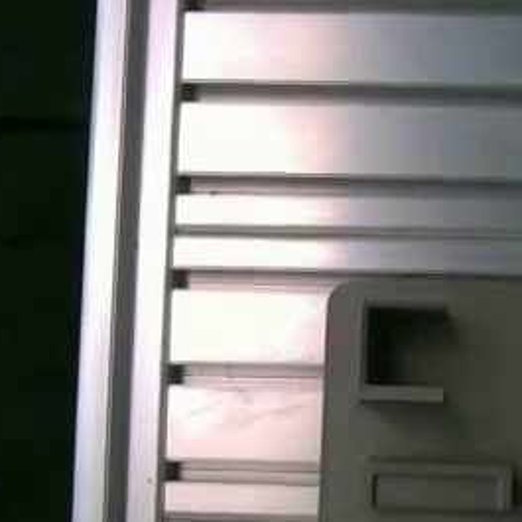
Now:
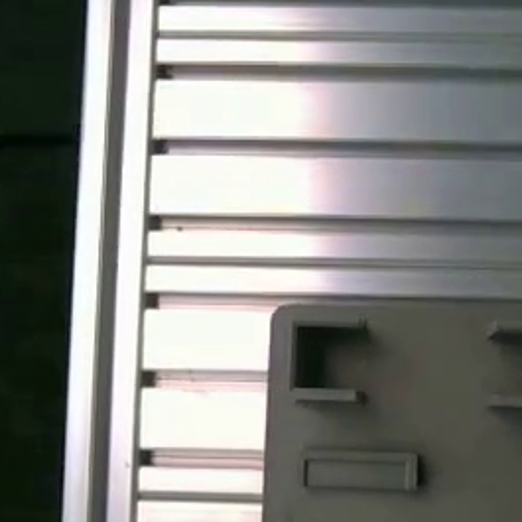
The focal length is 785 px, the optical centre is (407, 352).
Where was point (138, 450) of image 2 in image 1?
[164, 461]
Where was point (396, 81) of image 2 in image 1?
[477, 15]
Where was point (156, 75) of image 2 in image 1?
[185, 8]
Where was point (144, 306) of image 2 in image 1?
[171, 286]
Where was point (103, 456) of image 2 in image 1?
[121, 467]
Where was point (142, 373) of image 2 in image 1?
[169, 368]
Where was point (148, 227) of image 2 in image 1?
[175, 191]
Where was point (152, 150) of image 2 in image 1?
[180, 99]
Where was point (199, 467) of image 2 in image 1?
[240, 483]
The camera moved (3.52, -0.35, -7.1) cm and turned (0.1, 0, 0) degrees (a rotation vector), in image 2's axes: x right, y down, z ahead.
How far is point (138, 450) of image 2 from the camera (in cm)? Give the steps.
Match in image 1: (164, 461)
Lens distortion: small
Without the rotation = (164, 461) rotated by (-0.1, 0, 0) degrees = (164, 462)
Disparity in x = 164 − 138 = 26 px
Pixels from centre = 164 − 407 = -243 px
Depth = (focal length × move right − pixels from centre × move ahead) ÷ disparity = (785 × 3.52 − (-243) × (-7.1)) ÷ 26 = (2763.2 − 1725.3) ÷ 26 = 1037.9 ÷ 26 = 39.9 cm
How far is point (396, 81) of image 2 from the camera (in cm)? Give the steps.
Match in image 1: (477, 15)
Lens distortion: small
Without the rotation = (477, 15) rotated by (-0.1, 0, 0) degrees = (477, 17)
Disparity in x = 477 − 396 = 81 px
Pixels from centre = 477 − 407 = 70 px
Depth = (focal length × move right − pixels from centre × move ahead) ÷ disparity = (785 × 3.52 − 70 × (-7.1)) ÷ 81 = (2763.2 − (-497)) ÷ 81 = 3260.2 ÷ 81 = 40.2 cm
